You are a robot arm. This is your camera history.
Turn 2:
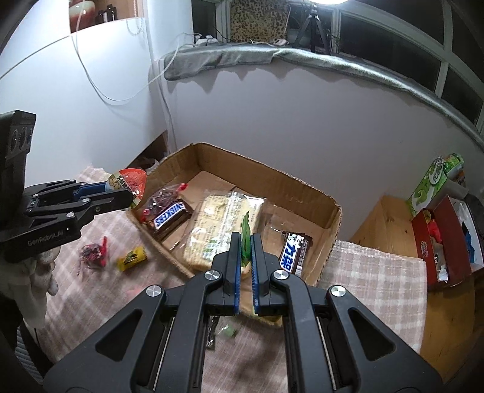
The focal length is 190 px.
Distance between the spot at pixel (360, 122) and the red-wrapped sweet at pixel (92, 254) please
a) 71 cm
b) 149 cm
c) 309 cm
a) 71 cm

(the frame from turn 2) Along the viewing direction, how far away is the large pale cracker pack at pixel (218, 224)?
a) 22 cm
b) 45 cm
a) 22 cm

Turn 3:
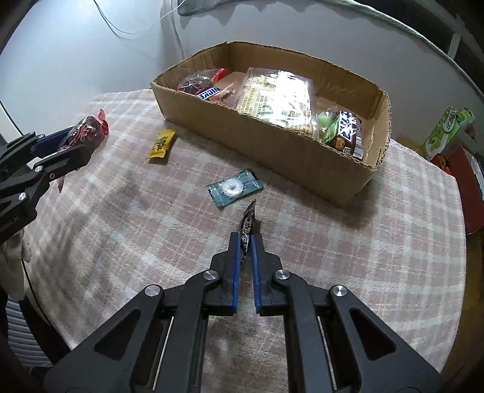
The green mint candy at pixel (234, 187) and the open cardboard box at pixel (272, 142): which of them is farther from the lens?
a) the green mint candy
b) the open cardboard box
a) the green mint candy

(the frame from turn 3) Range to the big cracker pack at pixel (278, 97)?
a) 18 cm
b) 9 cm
a) 18 cm

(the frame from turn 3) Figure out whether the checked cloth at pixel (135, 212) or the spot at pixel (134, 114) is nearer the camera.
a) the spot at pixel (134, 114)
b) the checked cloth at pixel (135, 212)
b) the checked cloth at pixel (135, 212)

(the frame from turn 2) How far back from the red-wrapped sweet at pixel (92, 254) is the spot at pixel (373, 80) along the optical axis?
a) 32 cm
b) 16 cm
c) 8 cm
b) 16 cm

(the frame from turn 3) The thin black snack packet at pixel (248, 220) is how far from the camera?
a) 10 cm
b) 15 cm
b) 15 cm

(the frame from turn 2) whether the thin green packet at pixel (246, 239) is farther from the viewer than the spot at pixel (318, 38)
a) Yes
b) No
b) No

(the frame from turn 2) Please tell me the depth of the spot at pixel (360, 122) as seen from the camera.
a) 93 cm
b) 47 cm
b) 47 cm

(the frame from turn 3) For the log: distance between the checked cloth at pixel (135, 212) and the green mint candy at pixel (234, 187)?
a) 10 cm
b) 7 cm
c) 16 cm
a) 10 cm

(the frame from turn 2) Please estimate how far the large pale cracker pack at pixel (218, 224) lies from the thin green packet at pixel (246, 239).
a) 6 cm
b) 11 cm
b) 11 cm

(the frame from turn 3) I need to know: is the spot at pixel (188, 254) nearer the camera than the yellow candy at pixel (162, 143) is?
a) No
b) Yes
b) Yes

